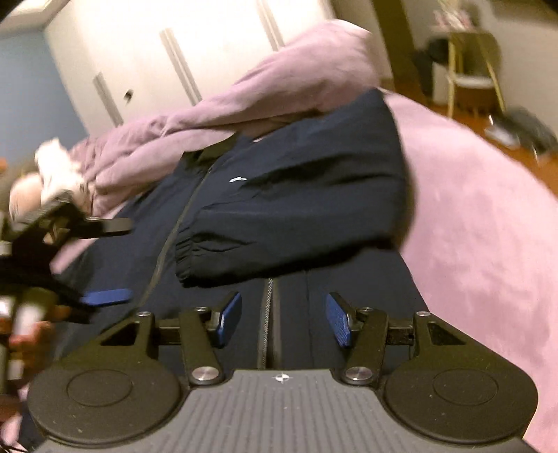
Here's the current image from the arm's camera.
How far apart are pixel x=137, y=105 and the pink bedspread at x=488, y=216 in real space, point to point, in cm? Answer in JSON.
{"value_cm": 246.8}
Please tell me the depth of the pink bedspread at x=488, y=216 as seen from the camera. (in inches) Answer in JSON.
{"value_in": 7.3}
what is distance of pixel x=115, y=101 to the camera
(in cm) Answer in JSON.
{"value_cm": 174.9}
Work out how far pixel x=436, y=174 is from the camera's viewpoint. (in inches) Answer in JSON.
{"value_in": 10.3}
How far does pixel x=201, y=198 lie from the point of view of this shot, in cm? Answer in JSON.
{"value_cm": 40.9}
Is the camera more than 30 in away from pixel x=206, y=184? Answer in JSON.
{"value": false}
